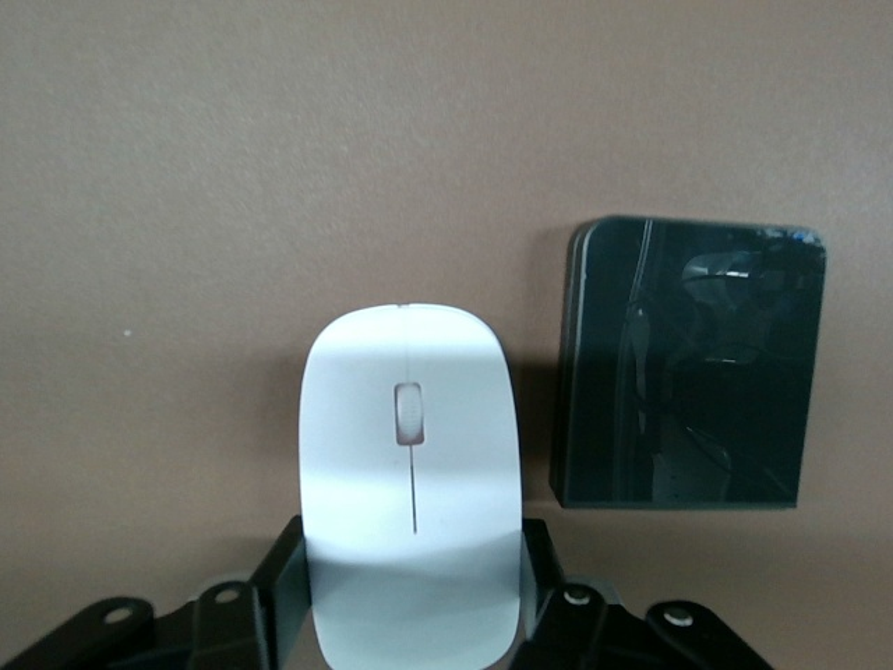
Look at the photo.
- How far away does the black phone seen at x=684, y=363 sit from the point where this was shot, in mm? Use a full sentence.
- Relative to the camera, the black phone seen at x=684, y=363 sits at a depth of 150 mm.
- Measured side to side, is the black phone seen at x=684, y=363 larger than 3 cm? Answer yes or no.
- Yes
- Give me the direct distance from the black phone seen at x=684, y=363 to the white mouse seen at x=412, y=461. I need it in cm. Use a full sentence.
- Going straight from the black phone seen at x=684, y=363 to the white mouse seen at x=412, y=461 covers 8.0 cm.
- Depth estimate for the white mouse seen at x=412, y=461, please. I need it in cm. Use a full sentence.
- The depth of the white mouse seen at x=412, y=461 is 13.7 cm.
